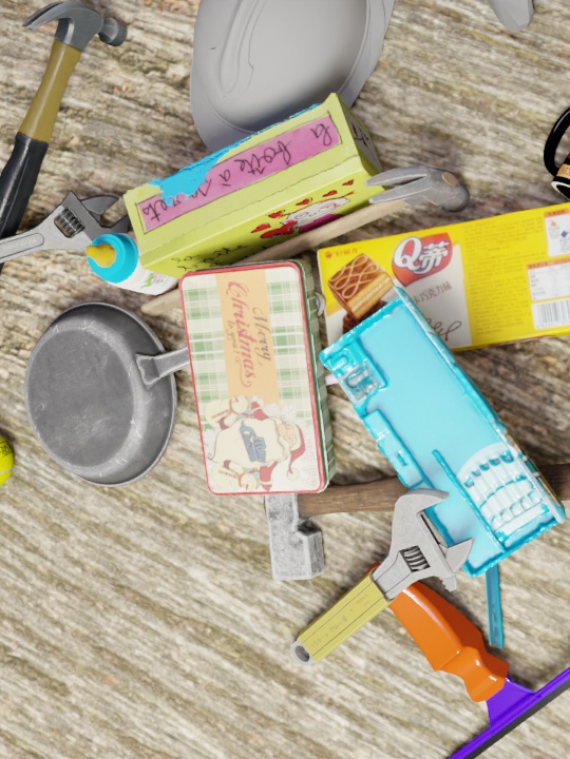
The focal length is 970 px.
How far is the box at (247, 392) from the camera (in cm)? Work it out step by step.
Endpoints: (245, 265), (270, 493)
Actual size: about 20.2 cm
Size in the image = sqrt((270 - 245)^2 + (493 - 265)^2) = 229 px
Distance from the camera = focal length * actual size / size in the image = 970 * 20.2 / 229 = 85.6 cm
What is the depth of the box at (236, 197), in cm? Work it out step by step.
Endpoints: (137, 249), (371, 138)
Actual size: about 23.7 cm
Size in the image = sqrt((371 - 137)^2 + (249 - 138)^2) = 259 px
Distance from the camera = focal length * actual size / size in the image = 970 * 23.7 / 259 = 88.8 cm
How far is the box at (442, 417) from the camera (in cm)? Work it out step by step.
Endpoints: (360, 322), (521, 547)
Actual size: about 21.9 cm
Size in the image = sqrt((521 - 360)^2 + (547 - 322)^2) = 277 px
Distance from the camera = focal length * actual size / size in the image = 970 * 21.9 / 277 = 76.7 cm
